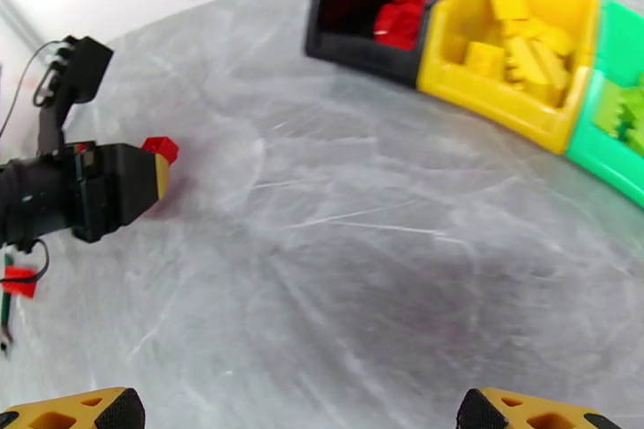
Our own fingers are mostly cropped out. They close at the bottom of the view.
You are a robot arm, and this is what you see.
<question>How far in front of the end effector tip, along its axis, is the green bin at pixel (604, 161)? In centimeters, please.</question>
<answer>11.8 centimeters</answer>
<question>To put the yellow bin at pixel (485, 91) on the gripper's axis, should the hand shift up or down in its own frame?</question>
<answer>Up</answer>
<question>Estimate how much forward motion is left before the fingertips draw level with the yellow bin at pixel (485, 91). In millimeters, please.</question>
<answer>185 millimeters</answer>
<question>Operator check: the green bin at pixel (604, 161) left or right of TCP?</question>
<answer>Right</answer>
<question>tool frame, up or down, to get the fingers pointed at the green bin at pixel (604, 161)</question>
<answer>Up</answer>
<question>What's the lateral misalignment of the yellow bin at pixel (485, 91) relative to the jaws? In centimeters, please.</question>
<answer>Right 12.8 centimeters</answer>
